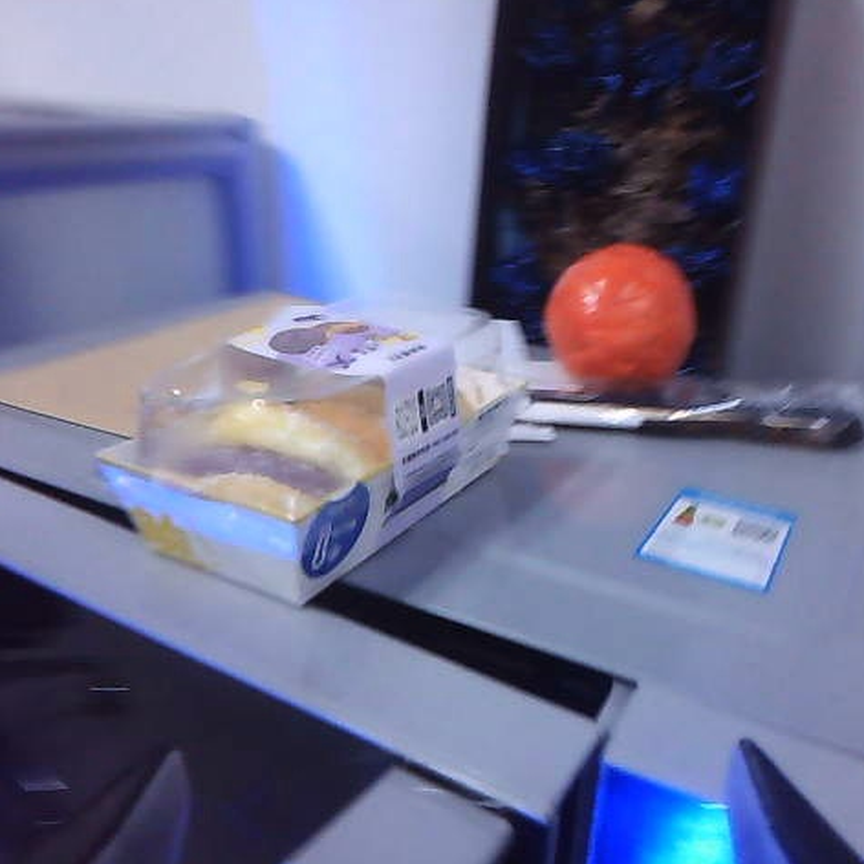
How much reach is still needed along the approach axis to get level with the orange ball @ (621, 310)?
~0.310m
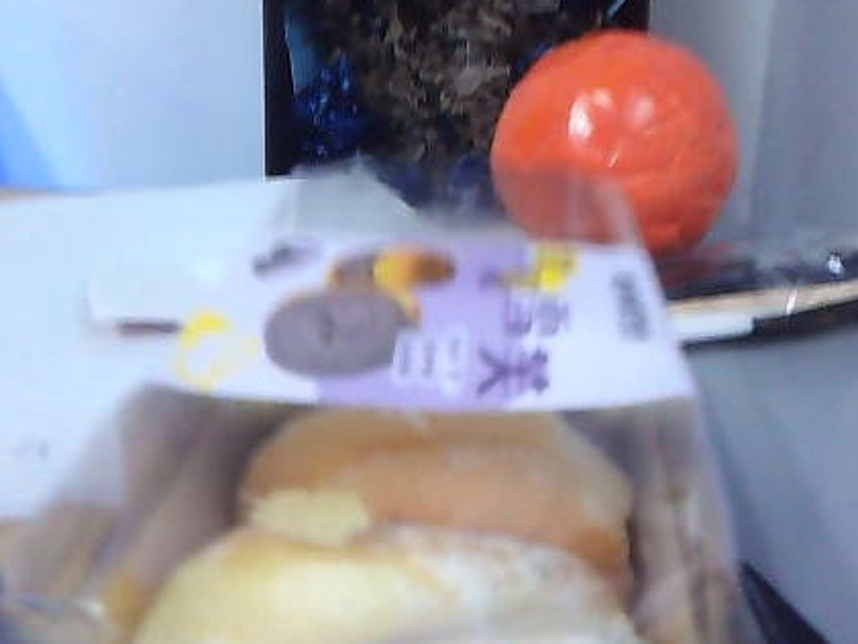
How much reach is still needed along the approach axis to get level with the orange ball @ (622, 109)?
~0.186m
